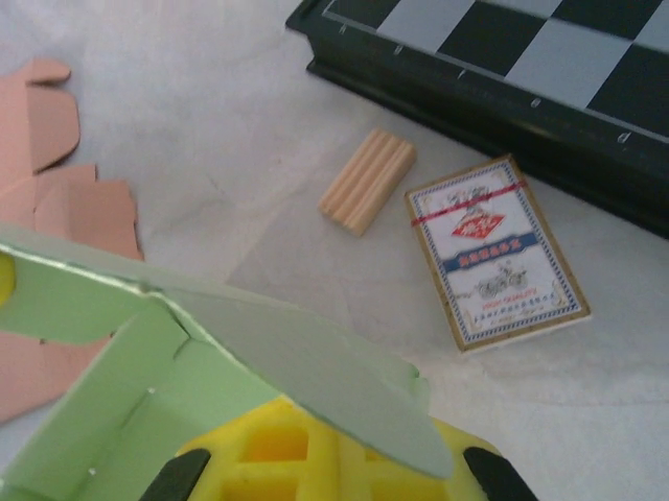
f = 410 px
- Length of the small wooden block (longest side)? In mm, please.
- Around 60 millimeters long.
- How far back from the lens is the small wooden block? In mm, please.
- The camera is 232 millimeters from the small wooden block.
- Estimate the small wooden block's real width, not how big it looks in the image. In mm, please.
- About 32 millimeters, judging by the image.
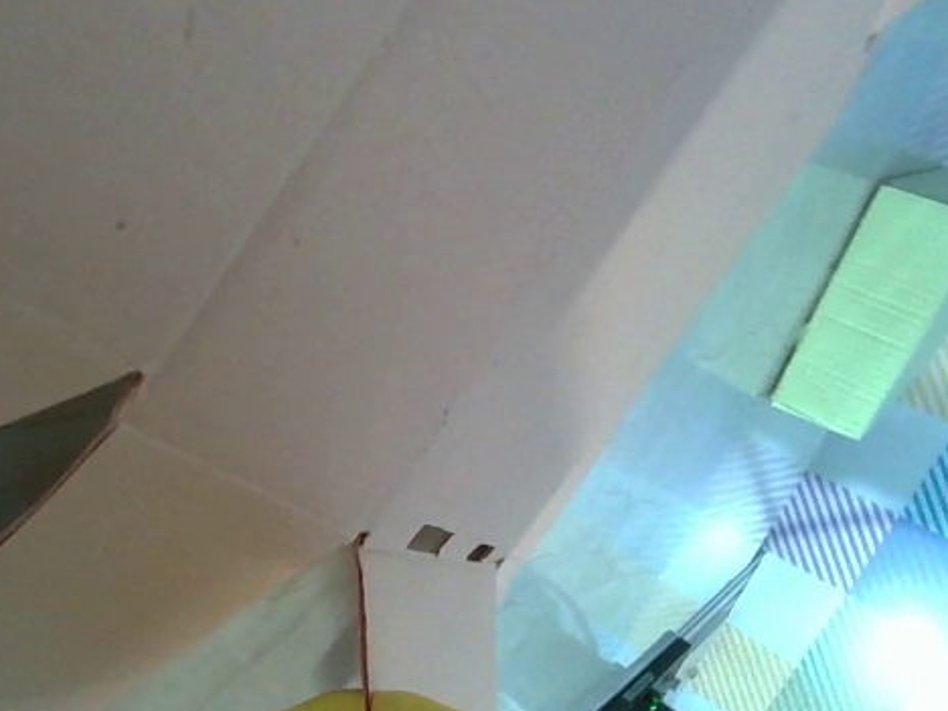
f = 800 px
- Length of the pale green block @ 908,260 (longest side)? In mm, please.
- Around 100 millimeters long.
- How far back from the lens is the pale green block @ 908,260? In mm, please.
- The camera is 315 millimeters from the pale green block @ 908,260.
